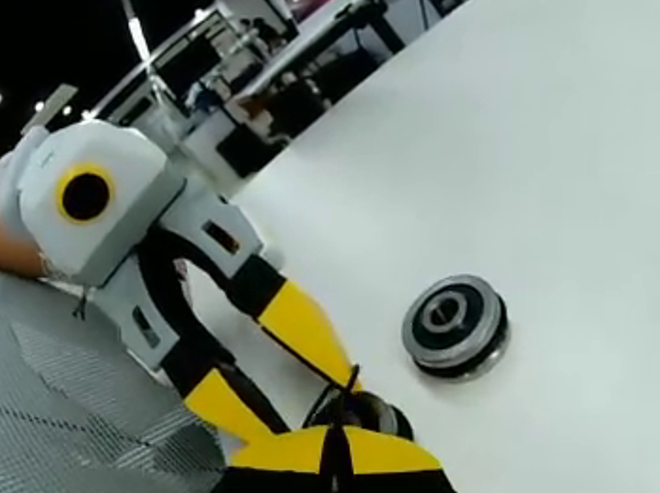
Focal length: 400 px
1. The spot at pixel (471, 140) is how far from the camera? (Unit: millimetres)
256mm
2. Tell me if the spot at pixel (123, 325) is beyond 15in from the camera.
no
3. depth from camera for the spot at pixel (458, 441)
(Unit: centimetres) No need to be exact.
13cm
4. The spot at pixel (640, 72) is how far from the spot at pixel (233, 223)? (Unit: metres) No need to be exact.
0.25m
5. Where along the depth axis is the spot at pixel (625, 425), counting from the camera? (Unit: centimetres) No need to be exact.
9cm
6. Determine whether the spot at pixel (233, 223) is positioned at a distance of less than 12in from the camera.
yes
